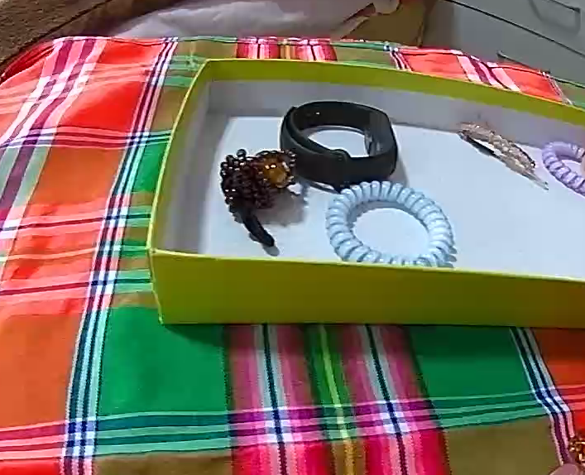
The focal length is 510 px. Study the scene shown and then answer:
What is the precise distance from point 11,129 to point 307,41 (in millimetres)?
208

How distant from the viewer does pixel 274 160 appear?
0.206 meters

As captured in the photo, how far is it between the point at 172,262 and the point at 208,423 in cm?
5.0

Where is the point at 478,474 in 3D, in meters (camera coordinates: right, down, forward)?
(0.057, 0.073, 0.138)

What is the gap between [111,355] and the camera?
162 millimetres

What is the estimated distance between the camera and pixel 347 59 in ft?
1.111

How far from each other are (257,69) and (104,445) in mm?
200

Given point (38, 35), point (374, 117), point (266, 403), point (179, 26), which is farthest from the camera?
point (179, 26)

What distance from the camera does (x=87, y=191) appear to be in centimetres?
22.3

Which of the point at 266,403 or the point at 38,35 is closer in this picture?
the point at 266,403

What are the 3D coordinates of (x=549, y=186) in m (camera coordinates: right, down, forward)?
(0.140, -0.034, 0.259)

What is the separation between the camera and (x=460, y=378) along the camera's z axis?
0.540 feet

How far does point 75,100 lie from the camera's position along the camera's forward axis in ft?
0.896

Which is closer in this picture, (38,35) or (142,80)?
(142,80)

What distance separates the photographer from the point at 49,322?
0.170 metres

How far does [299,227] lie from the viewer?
21.0cm

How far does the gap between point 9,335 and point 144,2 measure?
402 millimetres

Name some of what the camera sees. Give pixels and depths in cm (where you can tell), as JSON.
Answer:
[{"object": "white nightstand", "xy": [555, 3], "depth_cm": 74.6}, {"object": "yellow-green box", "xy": [452, 301], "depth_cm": 16.9}, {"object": "blue coil tie", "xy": [390, 224]}, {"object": "gold clip", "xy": [501, 150], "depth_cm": 27.2}, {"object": "purple coil tie", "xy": [563, 158]}, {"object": "brown beaded tie", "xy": [257, 177]}]
